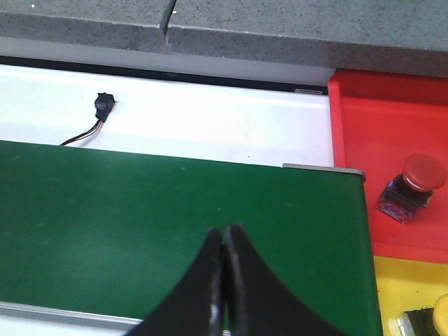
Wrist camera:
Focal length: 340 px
Right now, the yellow cap is twenty-three centimetres from the gripper tips.
Measured left/right from the fingertips, the red button sits eighteen centimetres right.
Along the gripper's pointing direction, the yellow tray at 411,285 lies ahead of the fingertips by eighteen centimetres.
The vertical component of the yellow tray at 411,285's offset from the gripper axis, in the wrist image, is sixteen centimetres down.
